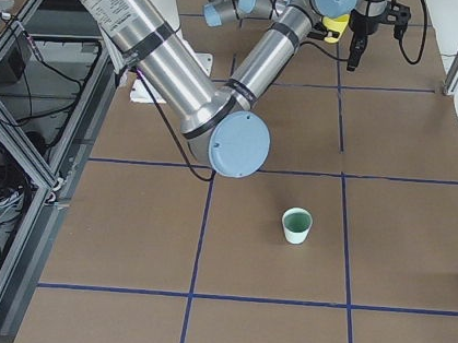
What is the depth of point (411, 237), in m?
1.119
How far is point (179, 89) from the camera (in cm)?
66.7
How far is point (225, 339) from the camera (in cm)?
96.1
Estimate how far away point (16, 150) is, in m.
1.847
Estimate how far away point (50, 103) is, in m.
2.440
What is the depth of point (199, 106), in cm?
67.7
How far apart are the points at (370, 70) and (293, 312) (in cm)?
96.7
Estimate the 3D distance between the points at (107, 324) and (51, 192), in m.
1.408
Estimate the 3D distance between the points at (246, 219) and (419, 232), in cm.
48.5
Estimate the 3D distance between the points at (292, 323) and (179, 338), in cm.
27.2
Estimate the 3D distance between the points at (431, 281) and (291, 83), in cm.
82.6
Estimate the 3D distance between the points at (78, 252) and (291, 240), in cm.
57.6
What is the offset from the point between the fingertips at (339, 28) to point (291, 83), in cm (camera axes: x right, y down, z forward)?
-14.3, 13.0, 18.3
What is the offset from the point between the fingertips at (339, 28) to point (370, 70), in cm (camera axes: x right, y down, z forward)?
15.6, 6.9, 22.9
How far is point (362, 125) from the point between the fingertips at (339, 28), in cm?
31.9
